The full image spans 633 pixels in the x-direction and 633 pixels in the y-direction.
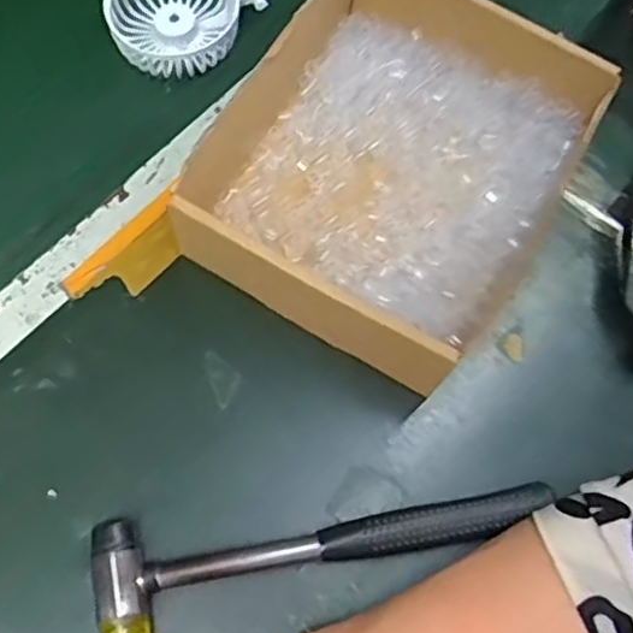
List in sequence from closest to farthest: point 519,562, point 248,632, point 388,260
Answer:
point 519,562, point 248,632, point 388,260

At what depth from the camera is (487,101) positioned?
47.7cm

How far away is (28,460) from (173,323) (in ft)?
0.354

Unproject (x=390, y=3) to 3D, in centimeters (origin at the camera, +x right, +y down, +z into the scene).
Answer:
(4.5, -19.2, 48.0)

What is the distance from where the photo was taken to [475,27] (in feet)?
1.510

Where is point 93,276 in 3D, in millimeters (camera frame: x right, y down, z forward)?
(-133, -24, 457)

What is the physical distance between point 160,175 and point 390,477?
0.231 metres

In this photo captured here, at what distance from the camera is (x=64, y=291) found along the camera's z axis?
1.483 feet

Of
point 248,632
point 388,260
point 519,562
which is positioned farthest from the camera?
point 388,260

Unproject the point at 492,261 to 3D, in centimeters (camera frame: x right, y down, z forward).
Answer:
(10.1, -3.1, 45.0)

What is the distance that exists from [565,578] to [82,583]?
233 millimetres

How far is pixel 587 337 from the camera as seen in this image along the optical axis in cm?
45.2

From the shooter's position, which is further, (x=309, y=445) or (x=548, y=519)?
(x=309, y=445)

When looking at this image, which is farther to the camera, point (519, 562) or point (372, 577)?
point (372, 577)

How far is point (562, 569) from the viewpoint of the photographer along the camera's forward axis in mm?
347

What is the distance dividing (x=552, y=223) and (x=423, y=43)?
0.446 ft

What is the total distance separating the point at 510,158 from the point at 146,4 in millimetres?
272

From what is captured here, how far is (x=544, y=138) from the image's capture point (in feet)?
1.513

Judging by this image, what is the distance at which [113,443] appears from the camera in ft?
1.359

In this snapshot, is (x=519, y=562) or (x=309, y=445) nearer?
(x=519, y=562)

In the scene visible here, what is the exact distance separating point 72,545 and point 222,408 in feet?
0.342

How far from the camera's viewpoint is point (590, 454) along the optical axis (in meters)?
0.430

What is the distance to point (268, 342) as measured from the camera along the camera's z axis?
0.440 m
